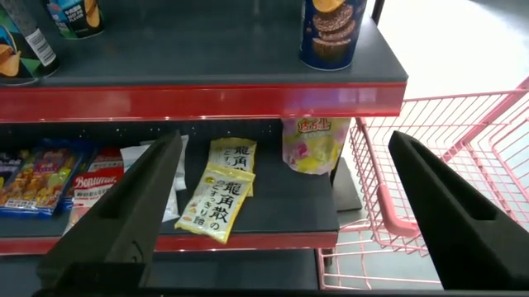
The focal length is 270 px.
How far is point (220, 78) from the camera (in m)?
0.308
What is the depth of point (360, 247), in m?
1.049
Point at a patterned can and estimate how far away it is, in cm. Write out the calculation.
Location: (331, 16)
Opposite edges: (302, 32), (358, 35)
Apparent size = sqrt((358 - 302)**2 + (35 - 32)**2) = 56 px
True size ~ 6.0 cm
Distance from the camera = focal length * true size / apparent size = 270 * 6.0 / 56 = 28.9 cm
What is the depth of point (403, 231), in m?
0.413
